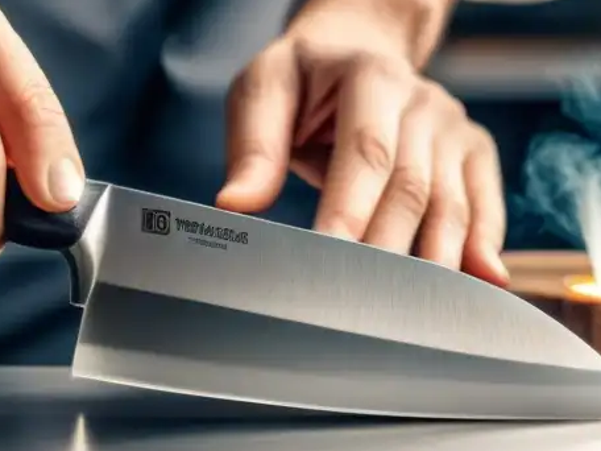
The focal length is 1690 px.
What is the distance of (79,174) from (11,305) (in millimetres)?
533

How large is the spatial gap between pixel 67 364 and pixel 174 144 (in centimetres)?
19

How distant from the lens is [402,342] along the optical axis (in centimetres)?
79

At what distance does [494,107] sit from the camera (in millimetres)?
2632

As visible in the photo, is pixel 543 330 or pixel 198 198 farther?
pixel 198 198

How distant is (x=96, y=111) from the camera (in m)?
1.30

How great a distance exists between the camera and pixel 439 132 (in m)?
1.07

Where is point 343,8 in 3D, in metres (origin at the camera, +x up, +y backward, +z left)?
(0.15, -1.17, -0.03)

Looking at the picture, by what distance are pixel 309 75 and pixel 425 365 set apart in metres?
0.33

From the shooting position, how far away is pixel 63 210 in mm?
766

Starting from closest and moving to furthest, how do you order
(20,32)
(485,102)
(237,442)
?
1. (237,442)
2. (20,32)
3. (485,102)

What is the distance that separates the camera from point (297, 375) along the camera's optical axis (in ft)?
2.62

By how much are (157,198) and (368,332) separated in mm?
117

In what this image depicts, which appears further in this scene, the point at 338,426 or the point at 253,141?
the point at 253,141

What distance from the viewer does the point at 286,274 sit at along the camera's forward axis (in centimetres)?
79

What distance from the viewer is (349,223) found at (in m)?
0.98

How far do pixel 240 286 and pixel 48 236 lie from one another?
0.09m

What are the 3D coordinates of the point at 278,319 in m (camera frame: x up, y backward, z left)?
(-0.04, -0.79, 0.01)

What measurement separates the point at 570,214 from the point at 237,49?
41cm

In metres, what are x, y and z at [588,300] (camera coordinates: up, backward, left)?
(-0.04, -1.00, -0.17)

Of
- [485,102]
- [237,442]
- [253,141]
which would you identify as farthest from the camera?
[485,102]

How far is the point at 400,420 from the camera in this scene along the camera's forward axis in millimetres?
810

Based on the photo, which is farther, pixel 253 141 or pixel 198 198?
pixel 198 198
